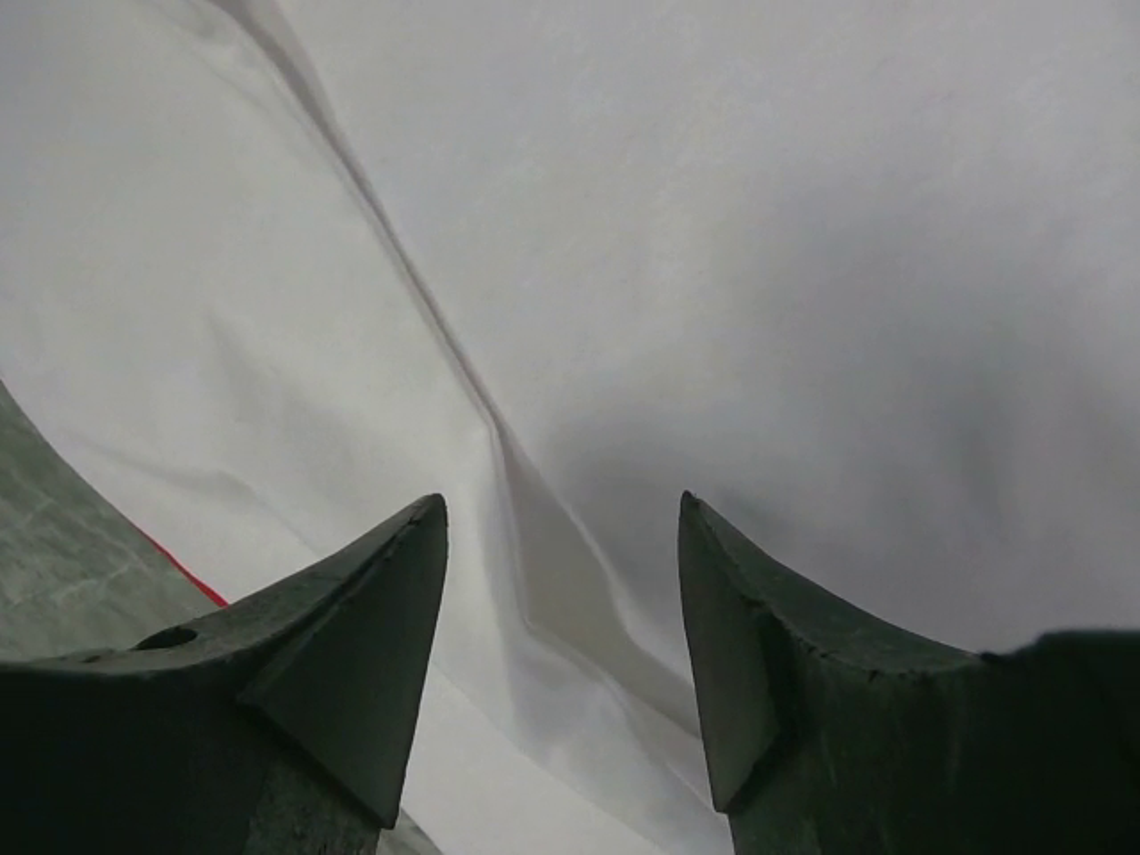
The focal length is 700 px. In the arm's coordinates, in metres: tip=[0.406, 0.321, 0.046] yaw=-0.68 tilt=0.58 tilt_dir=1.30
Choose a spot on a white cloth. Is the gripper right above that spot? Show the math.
White cloth: pixel (786, 259)
Going straight down, the gripper lands at: (591, 462)
Error right in the picture ≈ 0.042 m
Error up in the picture ≈ 0.051 m
Picture right, in the arm's axes = (cos(yaw), sin(yaw)) = (cos(-0.68), sin(-0.68)) = (0.778, -0.629)
Picture up, in the arm's axes = (-sin(yaw), cos(yaw)) = (0.629, 0.778)
Move = error right · picture right + error up · picture up = 0.042 · (0.778, -0.629) + 0.051 · (0.629, 0.778) = (0.065, 0.013) m
Goal = tip + move = (0.406, 0.321) + (0.065, 0.013) = (0.471, 0.334) m
Length of the move = √(0.065² + 0.013²) = 0.066 m
Lined up (within 0.02 m)? 0.066 ≥ 0.02, so no
